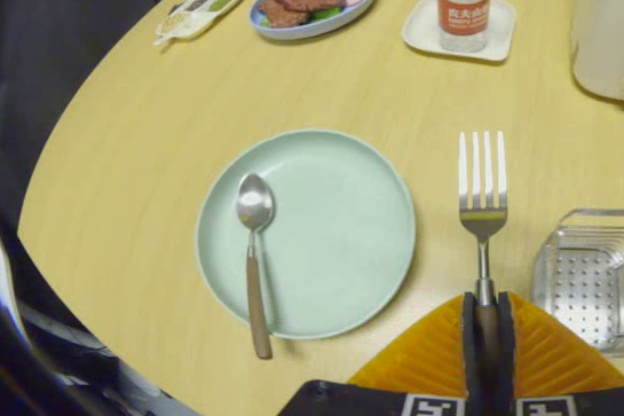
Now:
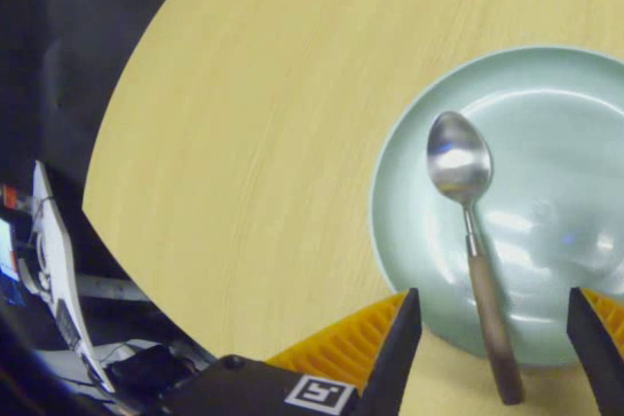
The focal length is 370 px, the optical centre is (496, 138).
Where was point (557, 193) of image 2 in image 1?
[311, 229]
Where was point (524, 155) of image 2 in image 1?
[298, 203]
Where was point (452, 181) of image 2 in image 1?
[247, 215]
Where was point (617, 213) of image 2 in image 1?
[350, 244]
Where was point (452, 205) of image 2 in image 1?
[248, 232]
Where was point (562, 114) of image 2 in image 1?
[321, 177]
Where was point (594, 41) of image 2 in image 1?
[356, 127]
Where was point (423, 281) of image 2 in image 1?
[229, 284]
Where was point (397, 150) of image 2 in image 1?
[218, 199]
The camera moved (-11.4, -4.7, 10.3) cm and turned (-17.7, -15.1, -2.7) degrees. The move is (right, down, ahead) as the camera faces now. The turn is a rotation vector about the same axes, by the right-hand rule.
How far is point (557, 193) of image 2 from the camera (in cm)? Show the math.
Same point in image 1: (311, 229)
Lens distortion: too large to triangulate
Depth ~ 21.4 cm
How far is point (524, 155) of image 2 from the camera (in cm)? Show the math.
Same point in image 1: (298, 203)
Lens distortion: too large to triangulate
Depth ~ 22.4 cm
